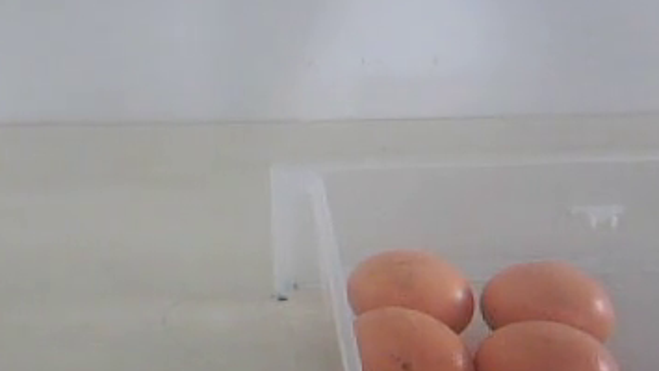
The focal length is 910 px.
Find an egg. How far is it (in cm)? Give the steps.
Pixel: (537, 358)
Edge pixels: (475, 366), (613, 359)
Size in pixels = √((613 − 475)² + (366 − 359)²) = 138 px
True size ≈ 5.2 cm
Depth = focal length × true size ÷ size in pixels = 910 × 5.2 ÷ 138 = 34.3 cm
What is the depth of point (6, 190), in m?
0.540
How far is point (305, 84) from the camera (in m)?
0.610
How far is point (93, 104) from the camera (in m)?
0.606
